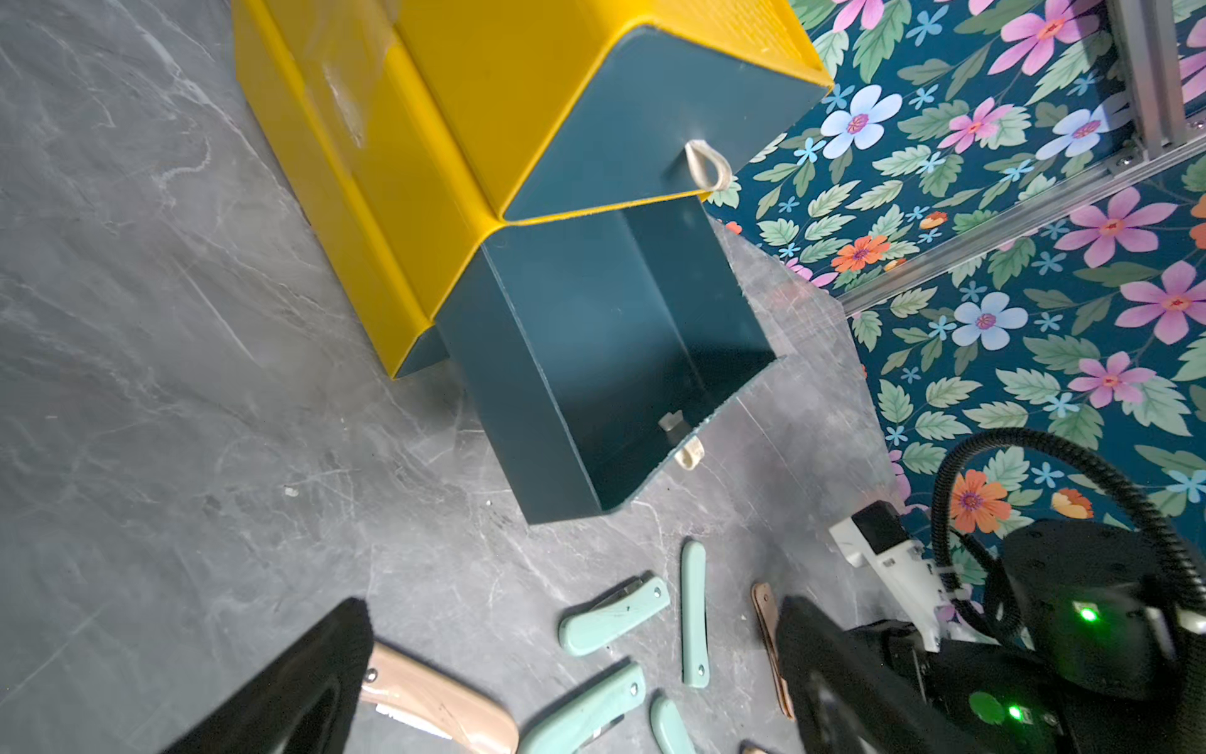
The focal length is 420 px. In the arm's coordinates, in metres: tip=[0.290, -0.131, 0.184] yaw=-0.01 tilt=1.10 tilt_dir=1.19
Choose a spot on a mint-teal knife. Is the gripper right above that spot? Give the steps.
Mint-teal knife: pixel (588, 629)
Spot straight below the gripper: (389, 626)
Offset right in the picture ≈ 0.121 m
Offset up in the picture ≈ -0.002 m
Picture right, in the arm's axes = (cos(yaw), sin(yaw)) = (cos(-0.01), sin(-0.01)) = (1.000, -0.010)
Picture up, in the arm's axes = (-sin(yaw), cos(yaw)) = (0.010, 1.000)
Move = offset right * picture right + offset up * picture up = 0.121 * (1.000, -0.010) + (-0.002) * (0.010, 1.000) = (0.121, -0.003) m
Target = tip + move = (0.290, -0.131) + (0.121, -0.003) = (0.411, -0.134) m
Length of the move = sqrt(0.121^2 + (-0.003)^2) = 0.121 m
Lined up (within 0.02 m)? 0.121 >= 0.02, so no
